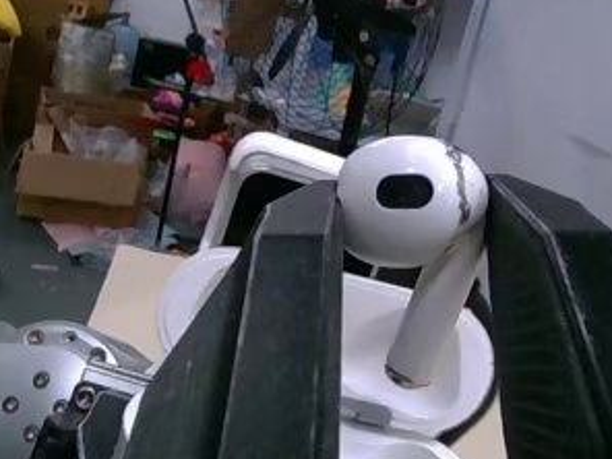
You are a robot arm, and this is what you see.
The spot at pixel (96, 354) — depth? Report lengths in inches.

I'd estimate 11.3in.

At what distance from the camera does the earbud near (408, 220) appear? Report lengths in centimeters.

9.7cm or so.

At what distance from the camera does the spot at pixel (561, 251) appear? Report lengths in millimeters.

74mm or so.

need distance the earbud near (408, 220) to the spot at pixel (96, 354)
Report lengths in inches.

Roughly 8.4in.

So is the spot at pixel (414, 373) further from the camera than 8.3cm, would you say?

yes

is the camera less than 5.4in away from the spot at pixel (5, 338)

no

